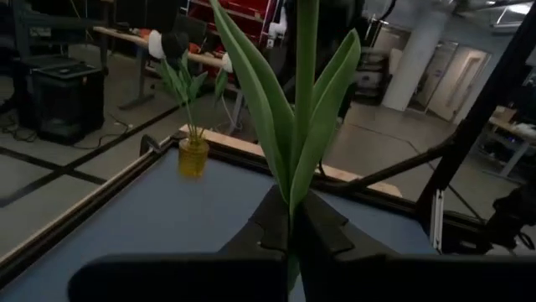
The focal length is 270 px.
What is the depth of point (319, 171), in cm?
81.2
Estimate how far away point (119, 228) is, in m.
0.47
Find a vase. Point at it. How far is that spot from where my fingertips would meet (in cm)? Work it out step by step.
Where the fingertips would meet: at (294, 201), depth ≈ 11.0 cm
Vase: at (194, 148), depth ≈ 63.8 cm
Ahead = object depth − fingertip depth = 63.8 − 11.0 = 52.8 cm
Right of the fingertips ≈ -18.7 cm
Down from the fingertips ≈ -3.2 cm
Total distance = √(ahead² + right² + down²) = √(52.8² + (-18.7)² + (-3.2)²) = 56.1 cm
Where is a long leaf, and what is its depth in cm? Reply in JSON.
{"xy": [324, 114], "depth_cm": 9.9}
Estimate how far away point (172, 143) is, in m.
0.76
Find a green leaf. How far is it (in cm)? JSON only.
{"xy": [198, 80], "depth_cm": 53.2}
